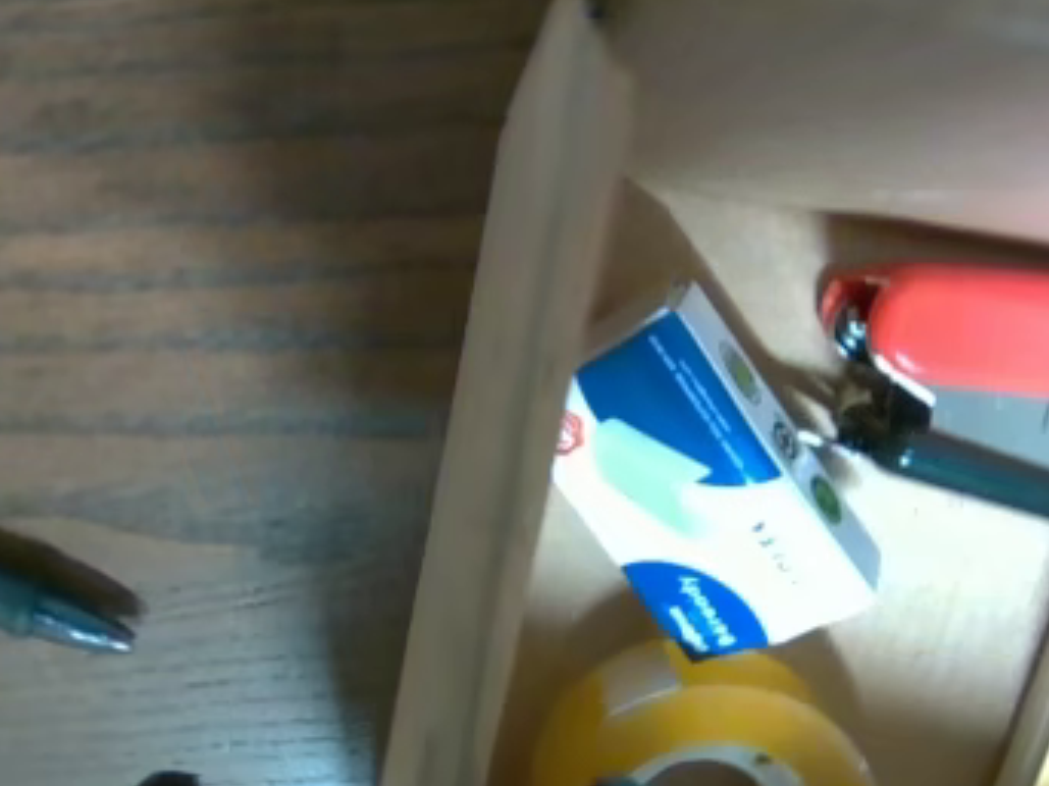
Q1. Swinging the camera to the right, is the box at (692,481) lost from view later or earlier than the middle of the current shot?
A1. later

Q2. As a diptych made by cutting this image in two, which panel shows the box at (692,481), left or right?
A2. right

